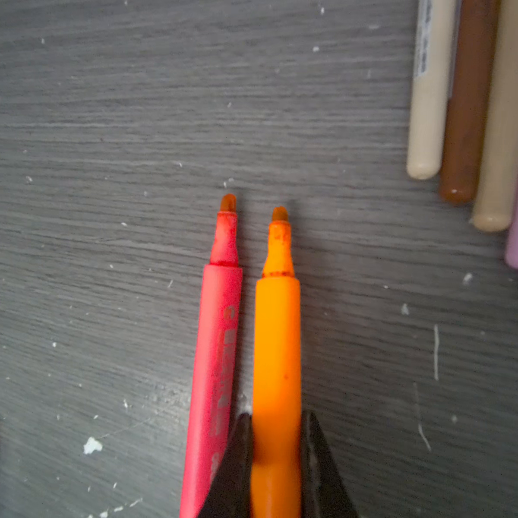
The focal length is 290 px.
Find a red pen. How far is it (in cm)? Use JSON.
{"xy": [222, 272], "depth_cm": 10.6}
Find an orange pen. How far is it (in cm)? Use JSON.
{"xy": [277, 357], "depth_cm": 8.5}
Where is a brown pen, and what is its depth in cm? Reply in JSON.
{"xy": [476, 27], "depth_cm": 8.9}
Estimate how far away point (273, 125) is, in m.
0.116
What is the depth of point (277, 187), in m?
0.115
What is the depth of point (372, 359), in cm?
10.1
